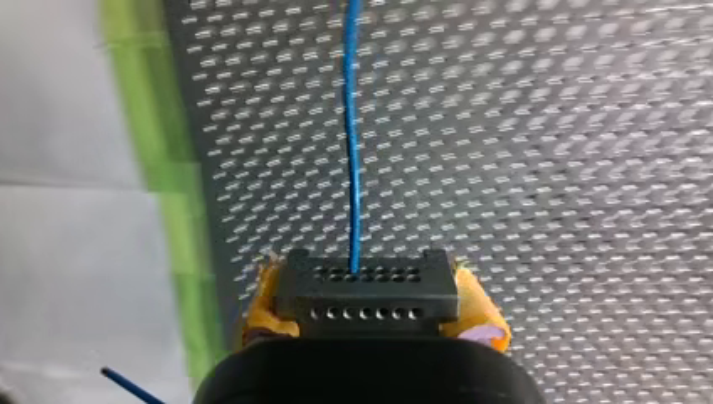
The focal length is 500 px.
More than 200mm between the camera and the connector at column 367, row 292? Yes or no?
=> No.
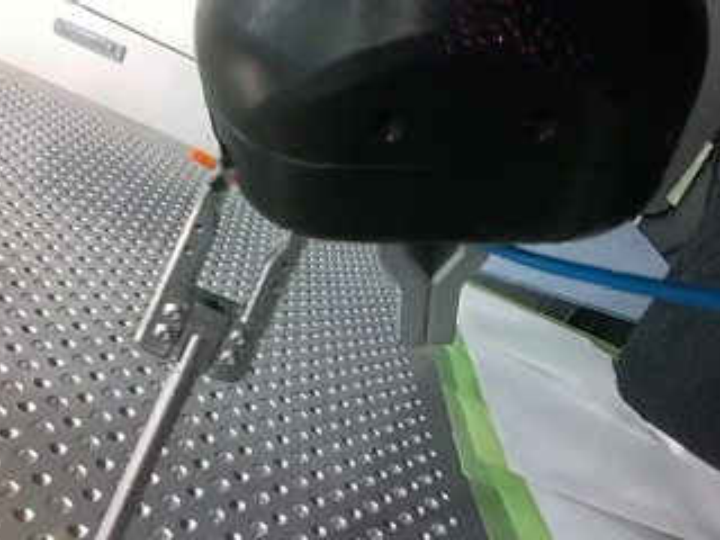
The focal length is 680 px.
More than 740mm between the camera and pixel column 147, row 237? Yes or no?
=> No.
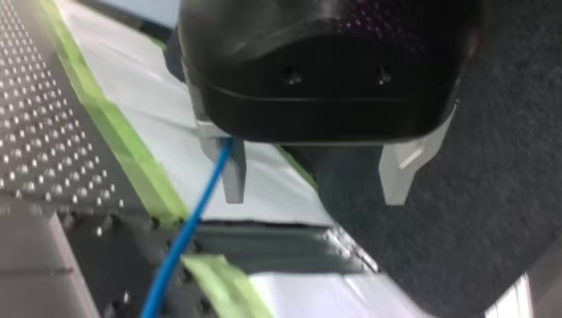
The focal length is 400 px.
More than 1000mm between the camera and pixel column 269, row 239? Yes or no?
=> No.
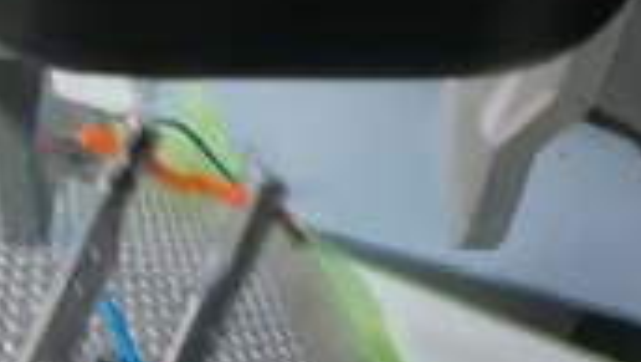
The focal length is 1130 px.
More than 400mm between the camera and pixel column 221, row 162? Yes or no?
=> Yes.
